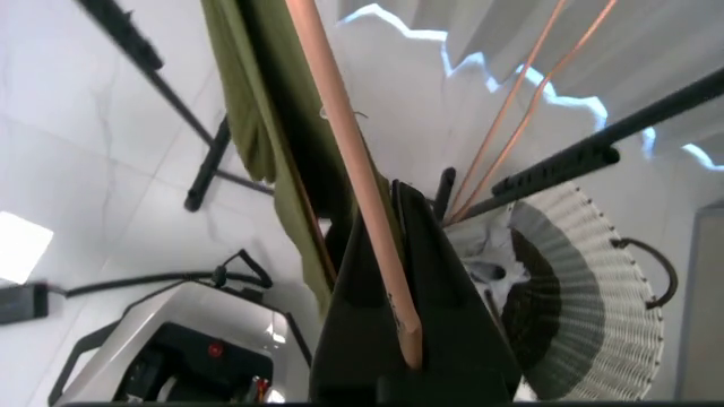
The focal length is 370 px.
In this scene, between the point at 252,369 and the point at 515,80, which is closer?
the point at 252,369

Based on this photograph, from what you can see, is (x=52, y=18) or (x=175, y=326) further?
(x=52, y=18)

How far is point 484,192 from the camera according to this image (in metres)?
1.183

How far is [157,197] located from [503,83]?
3.911 ft

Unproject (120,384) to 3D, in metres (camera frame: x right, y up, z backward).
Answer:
(-0.505, -0.385, -0.759)

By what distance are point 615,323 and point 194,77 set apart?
1.339m

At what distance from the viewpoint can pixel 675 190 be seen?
1.266 metres

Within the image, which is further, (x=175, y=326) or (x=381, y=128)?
(x=381, y=128)

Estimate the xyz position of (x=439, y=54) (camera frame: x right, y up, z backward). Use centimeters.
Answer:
(28.2, 52.2, -127.4)

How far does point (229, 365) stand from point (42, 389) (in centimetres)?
58.4

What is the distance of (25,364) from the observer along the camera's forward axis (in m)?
0.953

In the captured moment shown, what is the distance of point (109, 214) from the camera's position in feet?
3.492

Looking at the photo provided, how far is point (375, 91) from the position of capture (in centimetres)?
122.4

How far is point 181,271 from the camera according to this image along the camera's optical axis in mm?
1052

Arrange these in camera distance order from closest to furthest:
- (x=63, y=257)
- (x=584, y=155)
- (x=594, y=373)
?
1. (x=584, y=155)
2. (x=594, y=373)
3. (x=63, y=257)

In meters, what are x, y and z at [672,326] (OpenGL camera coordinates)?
(1.034, -0.406, -1.179)

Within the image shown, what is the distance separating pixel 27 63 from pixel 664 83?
1.915 meters

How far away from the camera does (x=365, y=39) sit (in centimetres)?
125.9

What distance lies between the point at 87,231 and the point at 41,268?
0.152 meters

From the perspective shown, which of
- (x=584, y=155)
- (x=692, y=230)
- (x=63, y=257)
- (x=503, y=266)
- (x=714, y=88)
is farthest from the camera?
(x=692, y=230)

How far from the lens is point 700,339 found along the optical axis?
113.1 cm

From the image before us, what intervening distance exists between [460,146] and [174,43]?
39.56 inches

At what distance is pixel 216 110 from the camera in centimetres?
115.8
